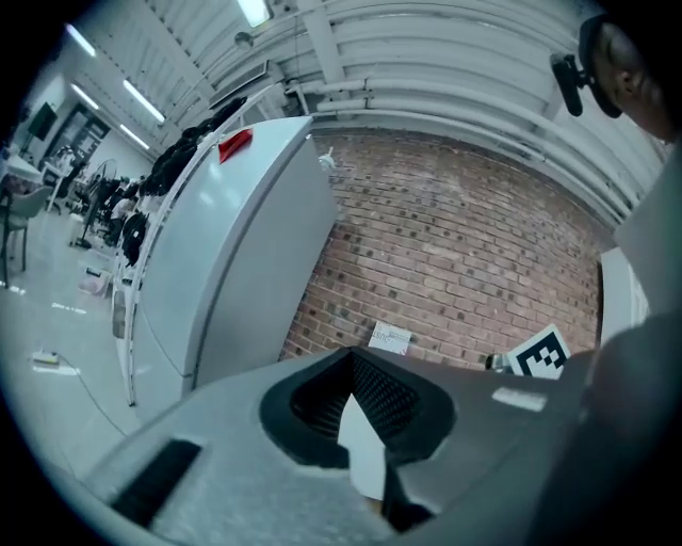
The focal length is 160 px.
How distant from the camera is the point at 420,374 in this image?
0.222 feet

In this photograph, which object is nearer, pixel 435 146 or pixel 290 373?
pixel 290 373

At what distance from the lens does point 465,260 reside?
0.763 metres

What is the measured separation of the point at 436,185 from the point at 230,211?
1146 millimetres

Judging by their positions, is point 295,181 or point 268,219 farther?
point 295,181

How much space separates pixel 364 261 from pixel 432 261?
0.368 meters

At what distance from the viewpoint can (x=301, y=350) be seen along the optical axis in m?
0.834

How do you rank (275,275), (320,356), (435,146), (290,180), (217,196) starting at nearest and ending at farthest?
1. (320,356)
2. (217,196)
3. (290,180)
4. (275,275)
5. (435,146)

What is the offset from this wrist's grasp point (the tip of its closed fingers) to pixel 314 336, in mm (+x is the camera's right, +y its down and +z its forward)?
(-180, 317, 731)

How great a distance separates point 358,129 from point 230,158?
140.2 centimetres

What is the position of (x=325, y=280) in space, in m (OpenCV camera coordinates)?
(-0.118, 0.066, 0.915)

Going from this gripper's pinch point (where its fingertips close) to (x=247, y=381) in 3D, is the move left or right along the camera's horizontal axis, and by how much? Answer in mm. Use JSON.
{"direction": "left", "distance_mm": 55}

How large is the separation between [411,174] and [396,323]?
98.7 centimetres

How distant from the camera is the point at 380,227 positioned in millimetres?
928

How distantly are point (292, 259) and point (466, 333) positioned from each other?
0.906 meters

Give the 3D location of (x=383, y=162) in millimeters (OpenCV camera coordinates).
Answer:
(279, -810, 1071)

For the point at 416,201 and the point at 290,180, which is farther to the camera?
the point at 416,201

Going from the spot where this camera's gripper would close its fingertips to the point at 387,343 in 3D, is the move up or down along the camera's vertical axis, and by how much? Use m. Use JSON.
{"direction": "down", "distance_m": 0.294}

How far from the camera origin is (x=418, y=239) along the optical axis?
857mm

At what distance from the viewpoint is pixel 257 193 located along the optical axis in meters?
0.372

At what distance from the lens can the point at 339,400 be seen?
89mm

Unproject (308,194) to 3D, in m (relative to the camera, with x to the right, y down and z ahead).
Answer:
(-0.150, -0.300, 0.600)

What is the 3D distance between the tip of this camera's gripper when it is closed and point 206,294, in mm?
407

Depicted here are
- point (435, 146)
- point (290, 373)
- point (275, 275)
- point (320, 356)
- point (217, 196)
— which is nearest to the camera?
point (290, 373)

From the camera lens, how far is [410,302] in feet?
2.560

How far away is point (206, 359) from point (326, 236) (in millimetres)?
774

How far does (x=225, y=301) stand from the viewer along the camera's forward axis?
0.385 m
